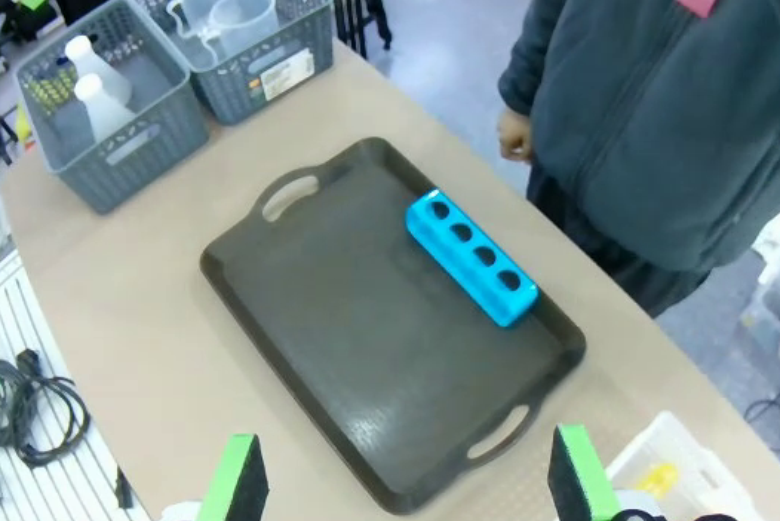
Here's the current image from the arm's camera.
- Need the blue tube rack's length. I need it in inches. Write numbers in words.
- seven inches
- Where along the depth axis is the black tray, counting from the camera (inches)? Write numbers in words.
- twenty-three inches
- Please estimate how far the black tray at (x=369, y=368) lies from the blue tube rack at (x=469, y=260). I need it in inches. Write numbers in words.
- six inches
- How far is the blue tube rack from me, looking through this camera (inches)? Write numbers in words.
- twenty-three inches
